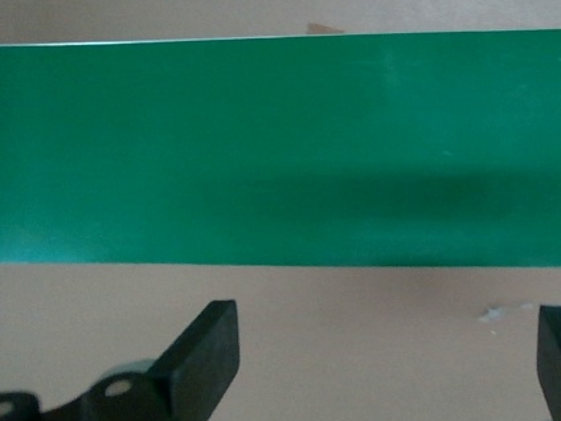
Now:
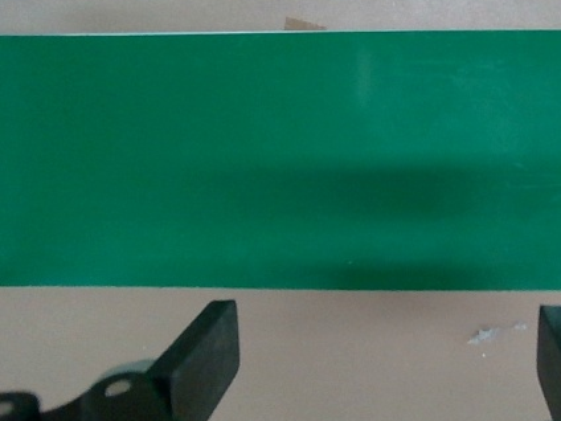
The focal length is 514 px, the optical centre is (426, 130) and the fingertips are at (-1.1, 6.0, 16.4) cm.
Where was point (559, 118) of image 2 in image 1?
[553, 111]
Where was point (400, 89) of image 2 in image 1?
[407, 87]
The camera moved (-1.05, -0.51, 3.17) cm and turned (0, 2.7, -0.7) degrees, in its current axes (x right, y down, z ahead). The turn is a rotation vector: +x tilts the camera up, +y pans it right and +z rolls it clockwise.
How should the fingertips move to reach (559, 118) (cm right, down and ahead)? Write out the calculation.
Match in image 1: (553, 111)
Lens distortion: small
Corrected for the turn = (553, 111) rotated by (0, -2.7, 0.7) degrees = (528, 113)
Shift in x = 528 - 559 = -31 px
Pixels from centre = 528 - 426 = 102 px
Depth = (focal length * move right - pixels from centre * move ahead) / shift = (514 * (-1.05) - 102 * 3.17) / (-31) = (-539.7 - 323.34) / (-31) = -863.04 / (-31) = 27.8 cm
Right of the camera = (x - centre x) * depth / focal length = (559 - 426) * 27.8 / 514 = 7.2 cm
Down from the camera = (y - centre y) * depth / focal length = (118 - 130) * 27.8 / 514 = -0.6 cm
From the fingertips = (right, down, depth) - fingertips = (7.2, -0.6, 27.8) - (-1.1, 6.0, 16.4) = (8.3, -6.6, 11.4) cm
Between the fingers? no
